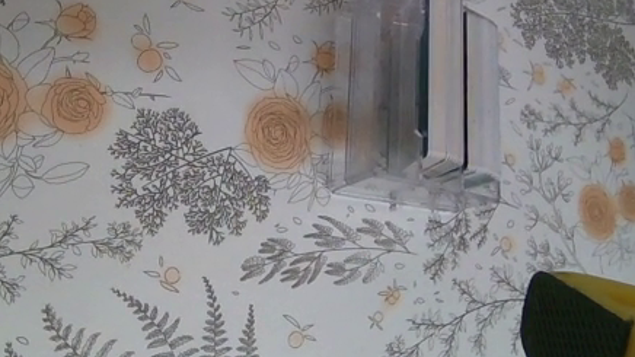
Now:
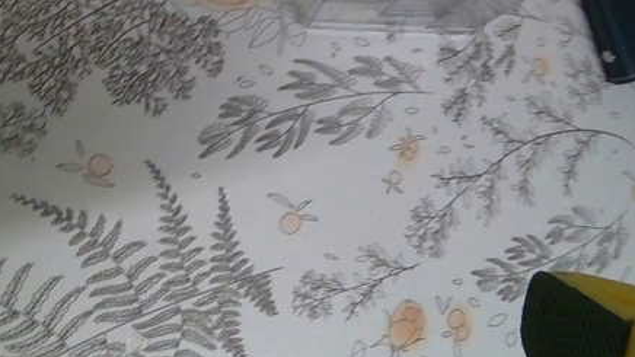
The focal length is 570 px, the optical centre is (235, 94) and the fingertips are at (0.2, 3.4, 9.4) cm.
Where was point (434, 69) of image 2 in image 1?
[422, 235]
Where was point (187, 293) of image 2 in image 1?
out of view
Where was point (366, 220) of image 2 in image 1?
[351, 347]
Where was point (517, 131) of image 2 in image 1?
[480, 293]
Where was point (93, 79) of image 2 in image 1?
[178, 212]
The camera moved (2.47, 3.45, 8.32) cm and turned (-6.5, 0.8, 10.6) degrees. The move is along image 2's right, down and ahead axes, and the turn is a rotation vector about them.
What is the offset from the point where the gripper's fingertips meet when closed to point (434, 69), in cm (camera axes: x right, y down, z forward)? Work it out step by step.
Match in image 1: (422, 235)
Lens distortion: small
Corrected for the turn = (422, 235) rotated by (6.5, -0.8, -10.6) degrees = (426, 133)
Disparity in y = 133 - 69 = 64 px
Pixels from centre = 133 - 94 = 39 px
Depth = (focal length · move down - pixels from centre · move ahead) / disparity = (570 · 3.45 - 39 · 8.32) / 64 = (1966.5 - 324.48) / 64 = 1642.02 / 64 = 25.7 cm
Right of the camera = (x - centre x) · depth / focal length = (434 - 235) · 25.7 / 570 = 9.0 cm
Down from the camera = (y - centre y) · depth / focal length = (69 - 94) · 25.7 / 570 = -1.1 cm
From the fingertips = (right, down, depth) - fingertips = (9.0, -1.1, 25.7) - (0.2, 3.4, 9.4) = (8.8, -4.5, 16.3) cm
Between the fingers? no
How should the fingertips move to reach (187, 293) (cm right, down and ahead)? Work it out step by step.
Match in image 1: out of view, so can't triangulate
Estimated depth ≈ 19.1 cm
Right of the camera = (x - centre x) · depth / focal length = (187 - 235) · 19.1 / 570 = -1.6 cm
Down from the camera = (y - centre y) · depth / focal length = (293 - 94) · 19.1 / 570 = 6.7 cm
From the fingertips = (right, down, depth) - fingertips = (-1.6, 6.7, 19.1) - (0.2, 3.4, 9.4) = (-1.8, 3.3, 9.7) cm
Between the fingers? no
